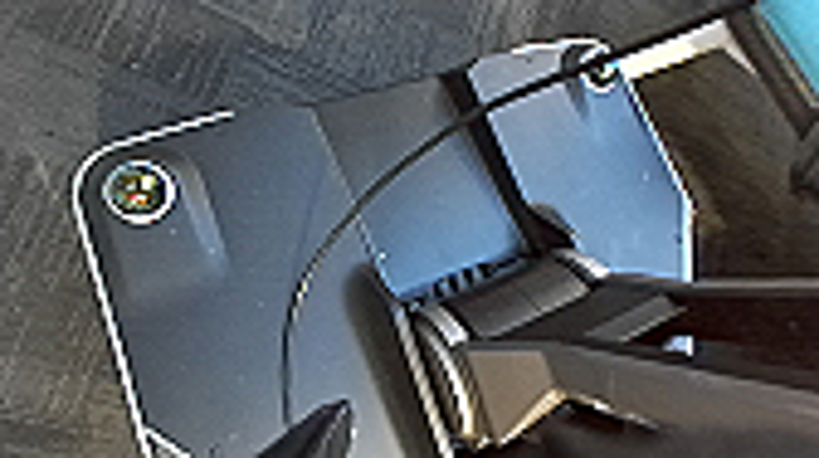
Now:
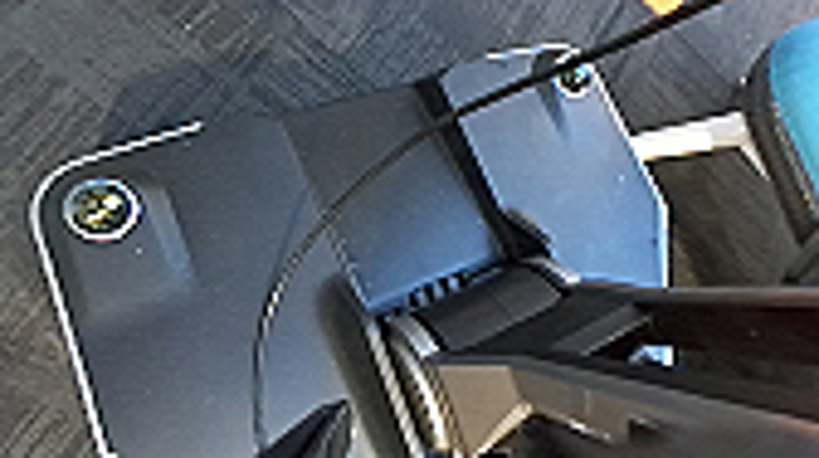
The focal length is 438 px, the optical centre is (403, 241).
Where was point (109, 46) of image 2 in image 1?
[59, 112]
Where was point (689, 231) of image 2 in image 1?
[684, 135]
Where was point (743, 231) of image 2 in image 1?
[735, 120]
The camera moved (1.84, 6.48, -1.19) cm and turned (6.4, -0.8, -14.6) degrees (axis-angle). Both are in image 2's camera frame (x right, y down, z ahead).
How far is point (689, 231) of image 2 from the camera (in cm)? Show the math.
Match in image 1: (684, 135)
Lens distortion: small
Corrected for the turn = (684, 135) rotated by (-6.4, 0.8, 14.6) degrees = (701, 259)
Shift in y = 259 - 231 = 28 px
Pixels from centre = 259 - 241 = 18 px
Depth = (focal length · move down - pixels from centre · move ahead) / shift = (438 · 6.48 - 18 · (-1.19)) / 28 = (2838.24 - (-21.42)) / 28 = 2859.66 / 28 = 102.1 cm
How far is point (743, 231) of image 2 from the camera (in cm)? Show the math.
Match in image 1: (735, 120)
Lens distortion: small
Corrected for the turn = (735, 120) rotated by (-6.4, 0.8, 14.6) degrees = (754, 257)
Shift in y = 257 - 231 = 26 px
Pixels from centre = 257 - 241 = 16 px
Depth = (focal length · move down - pixels from centre · move ahead) / shift = (438 · 6.48 - 16 · (-1.19)) / 26 = (2838.24 - (-19.04)) / 26 = 2857.28 / 26 = 109.9 cm
